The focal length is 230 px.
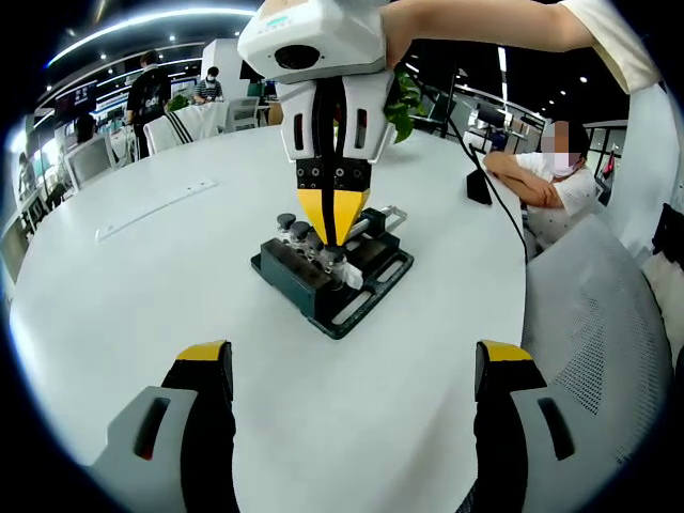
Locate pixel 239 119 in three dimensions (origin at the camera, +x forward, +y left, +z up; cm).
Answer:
(235.5, 142.2, 168.2)

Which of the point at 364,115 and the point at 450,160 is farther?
the point at 450,160

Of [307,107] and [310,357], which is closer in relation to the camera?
[307,107]

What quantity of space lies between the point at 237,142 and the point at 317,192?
794mm

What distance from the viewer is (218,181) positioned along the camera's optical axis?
430 mm

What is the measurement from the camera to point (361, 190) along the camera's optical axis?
15.1cm

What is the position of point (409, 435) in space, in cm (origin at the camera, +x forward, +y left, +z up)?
(12.5, -4.7, -14.4)

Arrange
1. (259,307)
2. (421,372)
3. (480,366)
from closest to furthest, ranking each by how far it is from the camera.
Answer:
(480,366) < (421,372) < (259,307)

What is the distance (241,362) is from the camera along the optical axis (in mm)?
157

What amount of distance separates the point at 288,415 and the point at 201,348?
95mm

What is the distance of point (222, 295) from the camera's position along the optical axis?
209 millimetres

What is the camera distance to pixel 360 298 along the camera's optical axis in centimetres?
23.2

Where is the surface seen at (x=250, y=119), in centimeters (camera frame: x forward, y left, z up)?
(245.6, 131.0, 171.8)

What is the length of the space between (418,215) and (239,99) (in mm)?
3048

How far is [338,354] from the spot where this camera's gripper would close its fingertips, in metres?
0.07

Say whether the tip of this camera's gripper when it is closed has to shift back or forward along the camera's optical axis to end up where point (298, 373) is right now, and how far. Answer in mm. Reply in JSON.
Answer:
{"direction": "forward", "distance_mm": 45}

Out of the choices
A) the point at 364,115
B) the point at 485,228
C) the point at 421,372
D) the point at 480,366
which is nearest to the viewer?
the point at 480,366

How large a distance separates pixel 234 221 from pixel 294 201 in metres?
0.11

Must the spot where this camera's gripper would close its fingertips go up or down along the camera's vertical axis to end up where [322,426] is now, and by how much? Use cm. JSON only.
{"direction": "down", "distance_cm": 7.3}

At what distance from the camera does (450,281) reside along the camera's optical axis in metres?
0.27

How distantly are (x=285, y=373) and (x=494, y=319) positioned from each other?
0.781ft

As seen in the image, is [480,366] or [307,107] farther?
[307,107]

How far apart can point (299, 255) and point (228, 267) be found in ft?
0.34

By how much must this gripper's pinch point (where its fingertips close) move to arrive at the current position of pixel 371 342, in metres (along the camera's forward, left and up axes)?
(0.078, -0.017, -0.027)

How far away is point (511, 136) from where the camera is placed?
12.323 feet

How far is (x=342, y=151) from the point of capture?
0.476 feet

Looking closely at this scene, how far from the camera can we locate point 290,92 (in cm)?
13.1
